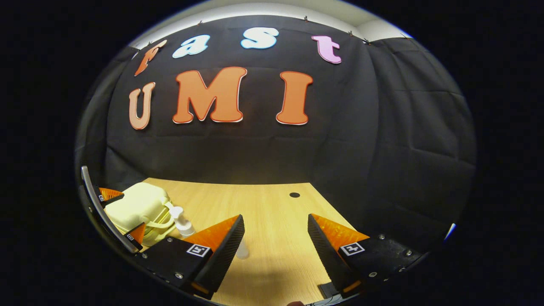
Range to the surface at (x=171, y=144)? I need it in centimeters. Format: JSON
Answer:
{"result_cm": 57.0}
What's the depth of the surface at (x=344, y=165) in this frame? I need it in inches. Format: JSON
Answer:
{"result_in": 28.8}
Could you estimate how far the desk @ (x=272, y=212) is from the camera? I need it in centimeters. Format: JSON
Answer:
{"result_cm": 50.0}
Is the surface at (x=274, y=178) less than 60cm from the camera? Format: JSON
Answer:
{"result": false}
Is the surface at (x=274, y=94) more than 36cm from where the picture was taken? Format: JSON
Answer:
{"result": true}
